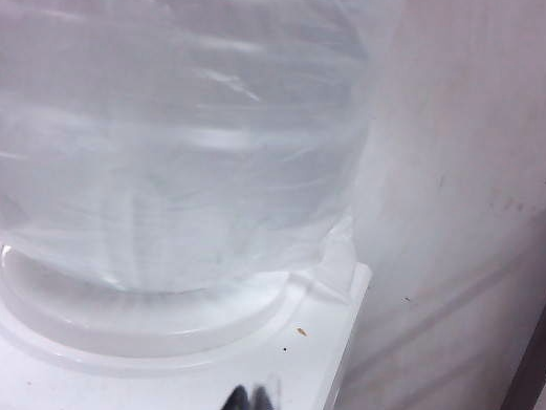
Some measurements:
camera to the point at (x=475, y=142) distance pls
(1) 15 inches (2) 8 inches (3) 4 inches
1
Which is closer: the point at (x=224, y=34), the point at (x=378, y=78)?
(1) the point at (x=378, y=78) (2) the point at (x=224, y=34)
2
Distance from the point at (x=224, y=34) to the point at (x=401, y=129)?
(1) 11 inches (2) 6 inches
1
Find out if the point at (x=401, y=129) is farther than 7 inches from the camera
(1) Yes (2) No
1
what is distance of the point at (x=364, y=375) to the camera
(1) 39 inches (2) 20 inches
2
